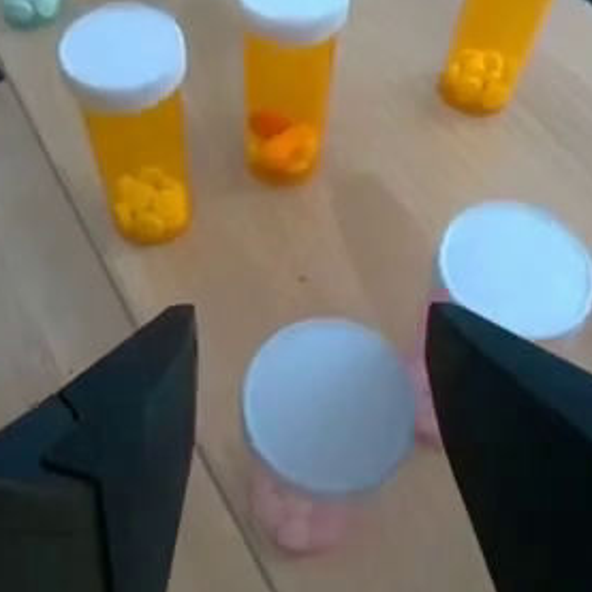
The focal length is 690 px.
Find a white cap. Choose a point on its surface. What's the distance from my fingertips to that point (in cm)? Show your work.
Where the fingertips would meet: at (324, 329), depth ≈ 10.9 cm
White cap: at (122, 48), depth ≈ 14.5 cm
Ahead = object depth − fingertip depth = 14.5 − 10.9 = 3.6 cm
Right of the fingertips ≈ -3.9 cm
Down from the fingertips ≈ -5.3 cm
Distance = √(ahead² + right² + down²) = √(3.6² + (-3.9)² + (-5.3)²) = 7.5 cm
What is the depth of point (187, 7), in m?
0.246
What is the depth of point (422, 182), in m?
0.204
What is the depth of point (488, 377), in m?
0.084
